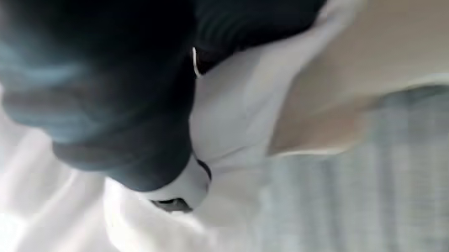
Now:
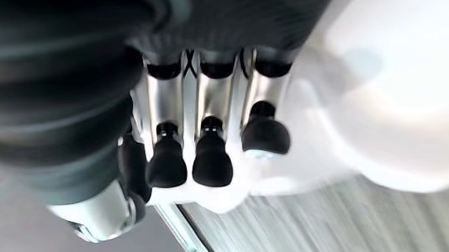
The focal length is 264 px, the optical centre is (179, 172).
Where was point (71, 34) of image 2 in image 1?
on the gripper
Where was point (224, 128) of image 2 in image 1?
moved
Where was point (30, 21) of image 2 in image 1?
on the gripper
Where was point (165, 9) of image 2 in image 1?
on the gripper
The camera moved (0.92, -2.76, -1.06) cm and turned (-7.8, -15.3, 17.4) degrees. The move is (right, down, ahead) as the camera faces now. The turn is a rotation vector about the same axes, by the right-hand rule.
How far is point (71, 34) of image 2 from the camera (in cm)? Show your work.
Same point in image 1: it moves with the camera, so can't triangulate
Estimated depth ~ 5.1 cm
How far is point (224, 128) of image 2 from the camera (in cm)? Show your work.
Same point in image 1: it moved, so can't triangulate
Estimated depth ~ 12.7 cm
